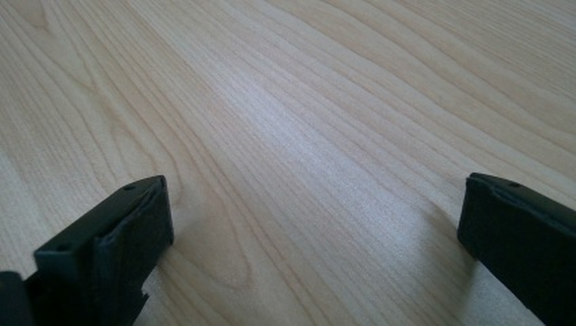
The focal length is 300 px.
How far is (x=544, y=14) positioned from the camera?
145mm

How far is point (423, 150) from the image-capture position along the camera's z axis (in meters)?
0.110

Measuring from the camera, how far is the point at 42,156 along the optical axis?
109 millimetres

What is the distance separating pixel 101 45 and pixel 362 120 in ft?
0.404

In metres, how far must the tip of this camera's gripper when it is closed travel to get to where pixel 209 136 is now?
0.042

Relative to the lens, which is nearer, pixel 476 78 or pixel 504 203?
pixel 504 203

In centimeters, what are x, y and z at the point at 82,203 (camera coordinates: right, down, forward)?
(-7.1, 1.4, 10.1)

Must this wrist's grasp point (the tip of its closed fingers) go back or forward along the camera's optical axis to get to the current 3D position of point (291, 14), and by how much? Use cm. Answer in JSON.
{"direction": "forward", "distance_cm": 3.3}

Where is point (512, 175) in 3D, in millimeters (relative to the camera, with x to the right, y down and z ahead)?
(81, 5, 105)

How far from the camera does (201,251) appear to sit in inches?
3.67

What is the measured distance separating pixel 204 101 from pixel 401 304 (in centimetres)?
10.1

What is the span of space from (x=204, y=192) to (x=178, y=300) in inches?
1.36

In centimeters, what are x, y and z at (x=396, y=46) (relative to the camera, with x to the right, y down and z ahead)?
(5.0, -5.3, 13.5)

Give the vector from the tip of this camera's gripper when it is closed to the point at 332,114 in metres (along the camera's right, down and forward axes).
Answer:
(0.009, -0.026, 0.005)

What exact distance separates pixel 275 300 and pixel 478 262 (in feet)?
0.211

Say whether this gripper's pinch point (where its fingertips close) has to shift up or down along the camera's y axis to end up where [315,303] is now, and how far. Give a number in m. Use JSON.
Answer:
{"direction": "down", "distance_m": 0.035}

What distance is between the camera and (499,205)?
0.070 metres

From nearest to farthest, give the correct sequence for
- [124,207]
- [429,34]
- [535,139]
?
[124,207] → [535,139] → [429,34]

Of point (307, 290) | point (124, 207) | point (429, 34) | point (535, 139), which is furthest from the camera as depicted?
point (429, 34)

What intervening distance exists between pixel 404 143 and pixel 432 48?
0.182 ft

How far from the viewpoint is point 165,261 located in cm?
9.2

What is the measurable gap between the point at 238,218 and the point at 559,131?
4.98 inches

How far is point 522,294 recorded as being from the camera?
65 millimetres

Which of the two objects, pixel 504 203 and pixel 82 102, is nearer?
pixel 504 203

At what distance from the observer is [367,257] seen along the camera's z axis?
0.092m

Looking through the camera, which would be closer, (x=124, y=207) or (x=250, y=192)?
(x=124, y=207)

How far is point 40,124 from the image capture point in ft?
0.381
